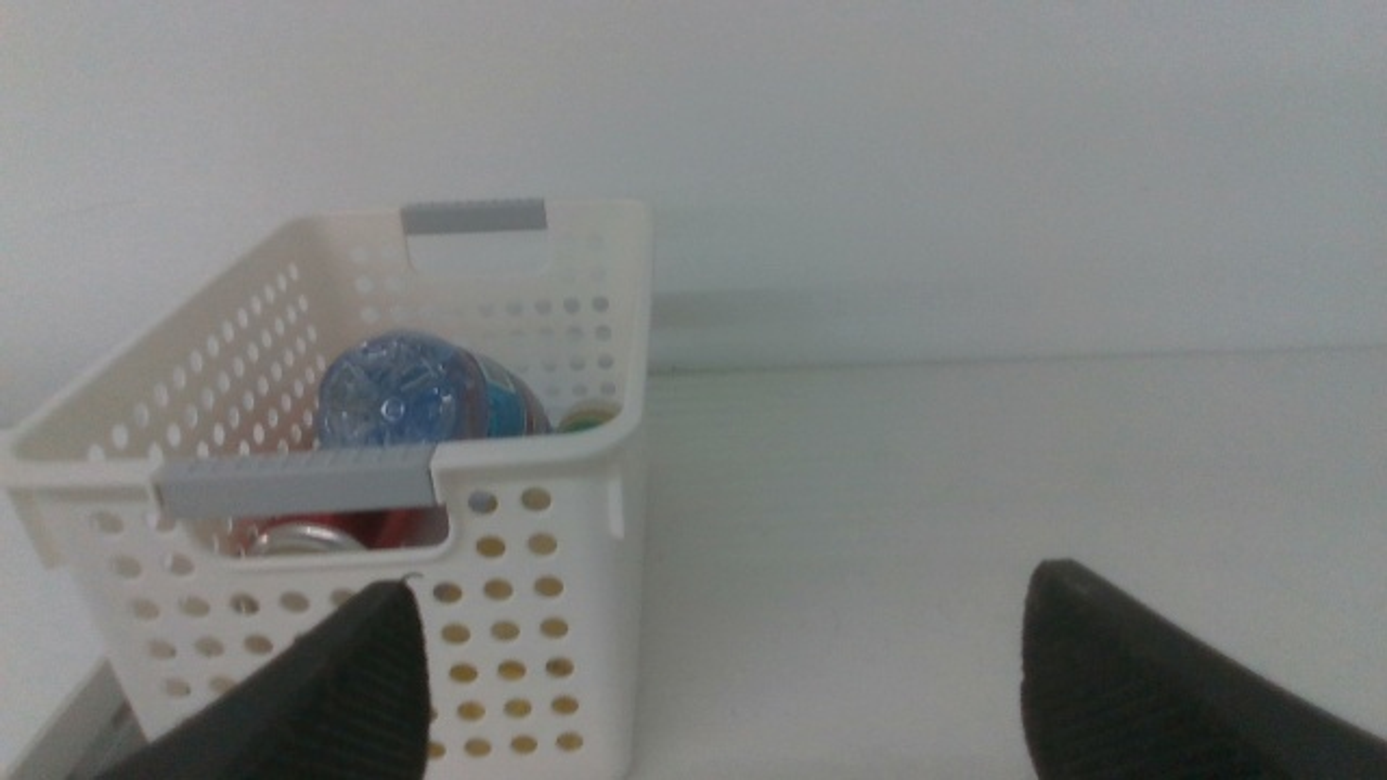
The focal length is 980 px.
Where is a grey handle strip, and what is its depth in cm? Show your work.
Position in the image: (293, 482)
Opposite edges: (157, 492), (429, 475)
Size in the image = √((429 − 157)² + (492 − 475)²) = 273 px
Physical size ≈ 7.1 cm
Depth = focal length × physical size ÷ size in the image = 980 × 7.1 ÷ 273 = 25.5 cm
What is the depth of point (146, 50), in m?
0.56
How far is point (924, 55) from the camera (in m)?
0.55
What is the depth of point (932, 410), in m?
0.57
